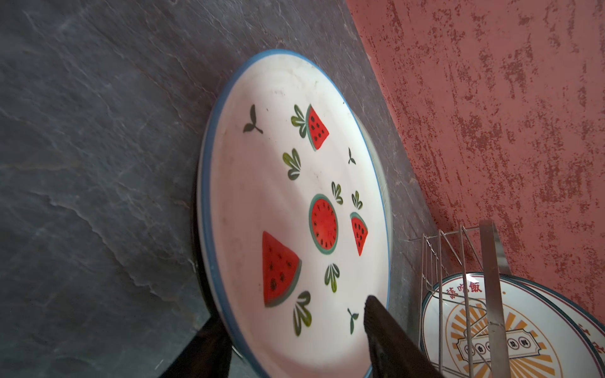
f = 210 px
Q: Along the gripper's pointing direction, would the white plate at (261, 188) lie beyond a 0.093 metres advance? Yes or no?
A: No
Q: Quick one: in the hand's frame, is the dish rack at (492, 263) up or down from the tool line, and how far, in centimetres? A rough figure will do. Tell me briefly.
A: You'd move 10 centimetres down.
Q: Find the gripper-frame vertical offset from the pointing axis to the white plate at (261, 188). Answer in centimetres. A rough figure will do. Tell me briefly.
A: It's 3 centimetres up.
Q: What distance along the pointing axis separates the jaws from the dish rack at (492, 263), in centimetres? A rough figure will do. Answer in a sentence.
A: The axial distance from the jaws to the dish rack at (492, 263) is 12 centimetres.
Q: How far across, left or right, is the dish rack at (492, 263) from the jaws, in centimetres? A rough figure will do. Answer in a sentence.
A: Centering the tool tip on the dish rack at (492, 263) calls for a sideways translation of 23 centimetres right.
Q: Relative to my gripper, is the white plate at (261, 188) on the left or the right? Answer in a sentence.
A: In this image, the white plate at (261, 188) sits on the gripper's left.
